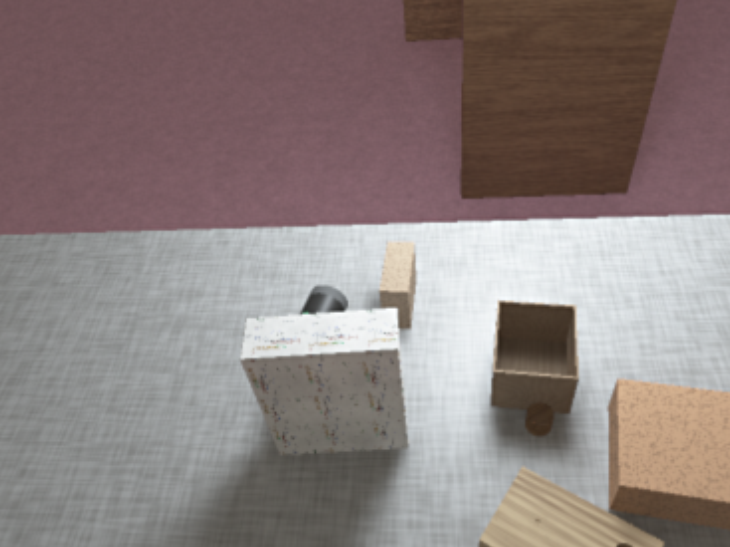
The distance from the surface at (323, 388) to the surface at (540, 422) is 26cm.
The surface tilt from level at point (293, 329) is 0°.
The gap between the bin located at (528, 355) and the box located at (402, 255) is 11cm.
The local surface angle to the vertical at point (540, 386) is 0°.
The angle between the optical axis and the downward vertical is 44°.
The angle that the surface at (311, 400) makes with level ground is 90°.
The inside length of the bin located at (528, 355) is 10cm.
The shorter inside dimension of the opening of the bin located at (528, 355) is 9cm.
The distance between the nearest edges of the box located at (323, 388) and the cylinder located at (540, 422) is 14cm.
